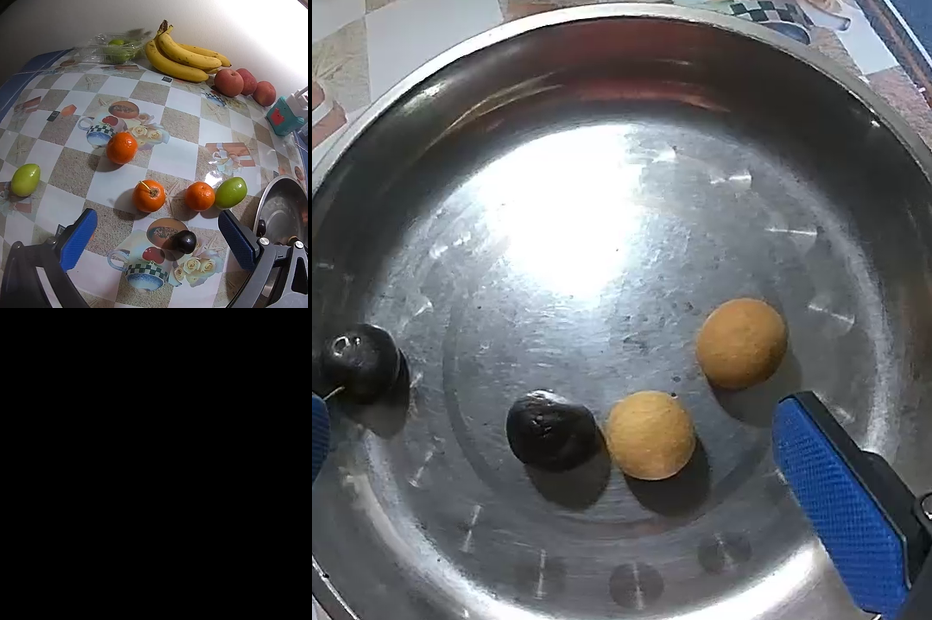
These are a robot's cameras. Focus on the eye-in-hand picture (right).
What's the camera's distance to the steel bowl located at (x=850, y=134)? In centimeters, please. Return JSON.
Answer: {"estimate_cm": 15.7}
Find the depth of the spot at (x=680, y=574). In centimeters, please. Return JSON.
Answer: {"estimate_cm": 15.4}
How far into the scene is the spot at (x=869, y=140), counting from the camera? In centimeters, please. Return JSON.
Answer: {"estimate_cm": 15.3}
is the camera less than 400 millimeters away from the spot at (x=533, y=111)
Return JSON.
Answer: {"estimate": true}
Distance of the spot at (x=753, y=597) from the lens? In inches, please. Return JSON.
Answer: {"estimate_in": 5.8}
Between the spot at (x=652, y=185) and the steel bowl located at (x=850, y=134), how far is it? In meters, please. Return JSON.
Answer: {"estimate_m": 0.072}
